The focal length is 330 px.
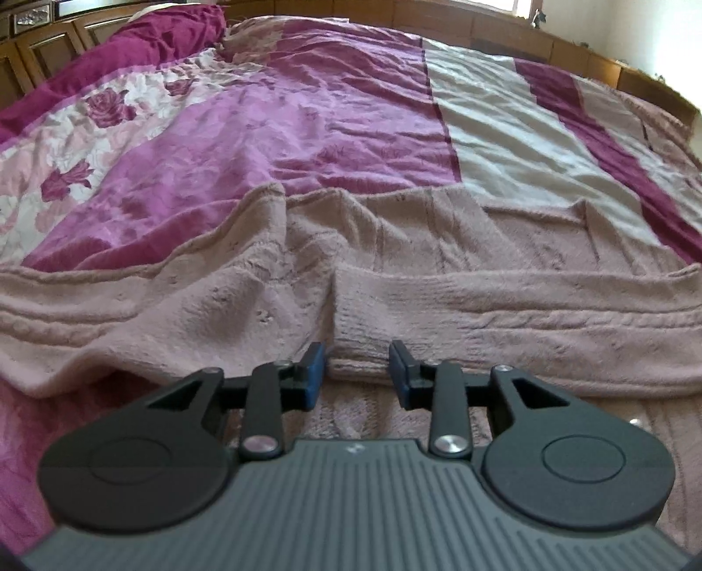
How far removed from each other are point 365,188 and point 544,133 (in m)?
0.41

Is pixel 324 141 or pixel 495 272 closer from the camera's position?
pixel 495 272

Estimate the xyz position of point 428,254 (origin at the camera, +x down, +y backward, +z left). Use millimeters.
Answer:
(-11, -236, -53)

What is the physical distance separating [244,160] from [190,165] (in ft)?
0.24

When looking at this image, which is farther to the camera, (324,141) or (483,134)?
(483,134)

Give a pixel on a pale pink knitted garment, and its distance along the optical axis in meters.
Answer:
[395,264], 0.228 meters

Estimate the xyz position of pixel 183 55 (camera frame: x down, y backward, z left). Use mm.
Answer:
(-614, -686, 494)

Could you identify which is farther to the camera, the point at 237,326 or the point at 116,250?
the point at 116,250

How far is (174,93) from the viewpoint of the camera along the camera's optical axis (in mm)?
568

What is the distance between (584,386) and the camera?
0.15 metres

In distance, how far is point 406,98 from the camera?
1.630 ft

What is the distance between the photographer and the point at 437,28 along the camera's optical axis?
1.65 m

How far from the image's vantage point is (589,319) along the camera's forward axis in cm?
18.2

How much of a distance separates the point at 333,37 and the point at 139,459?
0.94m

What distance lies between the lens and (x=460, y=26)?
5.329 ft

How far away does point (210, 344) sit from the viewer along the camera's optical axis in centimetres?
13.6

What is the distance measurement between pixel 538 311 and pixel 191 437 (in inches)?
8.11

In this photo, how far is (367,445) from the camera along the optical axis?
59mm
